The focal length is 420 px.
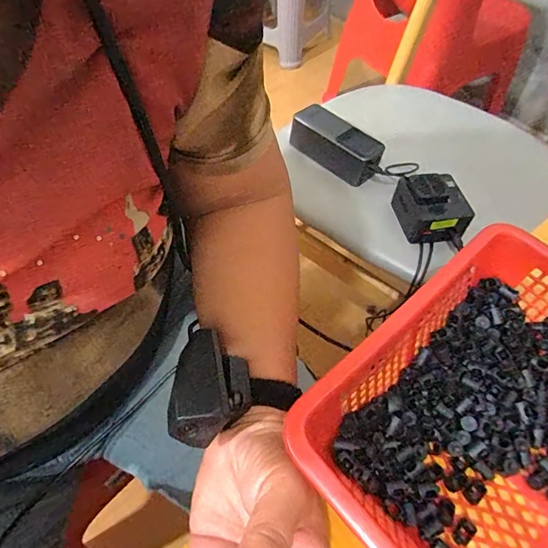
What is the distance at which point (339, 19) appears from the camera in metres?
1.50

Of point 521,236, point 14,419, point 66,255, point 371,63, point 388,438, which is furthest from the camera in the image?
point 371,63

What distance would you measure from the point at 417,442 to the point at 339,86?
1.14 meters

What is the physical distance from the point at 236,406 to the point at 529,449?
0.639ft

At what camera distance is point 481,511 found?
0.26 m

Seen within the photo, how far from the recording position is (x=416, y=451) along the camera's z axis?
262 mm

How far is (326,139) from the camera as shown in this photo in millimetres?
582

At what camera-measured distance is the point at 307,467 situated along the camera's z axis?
0.20 m

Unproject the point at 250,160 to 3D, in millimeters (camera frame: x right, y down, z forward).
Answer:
(-17, -80, 293)

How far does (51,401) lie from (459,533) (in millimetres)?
255

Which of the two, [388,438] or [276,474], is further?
[388,438]

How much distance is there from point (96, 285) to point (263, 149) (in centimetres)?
14.7

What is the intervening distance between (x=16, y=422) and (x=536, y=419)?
322 mm

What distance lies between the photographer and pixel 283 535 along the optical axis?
18.3 centimetres

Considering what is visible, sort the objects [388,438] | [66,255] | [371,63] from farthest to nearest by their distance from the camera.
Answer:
1. [371,63]
2. [388,438]
3. [66,255]

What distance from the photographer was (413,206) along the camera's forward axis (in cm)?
51.5

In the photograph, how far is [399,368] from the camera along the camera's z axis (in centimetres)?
28.1

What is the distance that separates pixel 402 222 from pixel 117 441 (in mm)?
406

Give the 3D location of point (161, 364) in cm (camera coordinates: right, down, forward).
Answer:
(-9.6, 7.8, 35.5)

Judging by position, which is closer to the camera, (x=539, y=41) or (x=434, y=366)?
(x=434, y=366)

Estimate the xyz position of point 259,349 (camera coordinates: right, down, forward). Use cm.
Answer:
(-1.0, 5.0, 27.4)

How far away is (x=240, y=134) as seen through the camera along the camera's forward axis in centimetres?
26.7

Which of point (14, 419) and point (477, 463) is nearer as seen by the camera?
point (14, 419)
